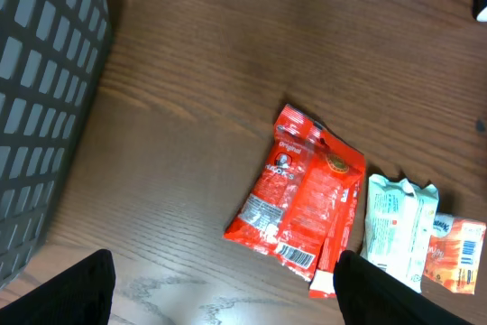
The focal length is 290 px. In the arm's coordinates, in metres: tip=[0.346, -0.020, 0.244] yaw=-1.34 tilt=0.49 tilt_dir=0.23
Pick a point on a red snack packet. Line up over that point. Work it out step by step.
Red snack packet: at (252, 229)
Spot straight below the gripper: (220, 197)
Offset right in the picture ≈ 0.037 m
Offset up in the picture ≈ -0.032 m
Picture right, in the arm's axes = (cos(yaw), sin(yaw)) = (cos(-1.34), sin(-1.34)) = (0.229, -0.973)
Picture up, in the arm's axes = (-sin(yaw), cos(yaw)) = (0.973, 0.229)
Move = offset right × picture right + offset up × picture up = 0.037 × (0.229, -0.973) + (-0.032) × (0.973, 0.229) = (-0.023, -0.043) m
New position = tip + move = (0.346, -0.020) + (-0.023, -0.043) = (0.323, -0.063) m
Distance to move = √((-0.023)² + (-0.043)²) = 0.049 m
Already lined up (within 0.02 m)? 0.049 ≥ 0.02, so no
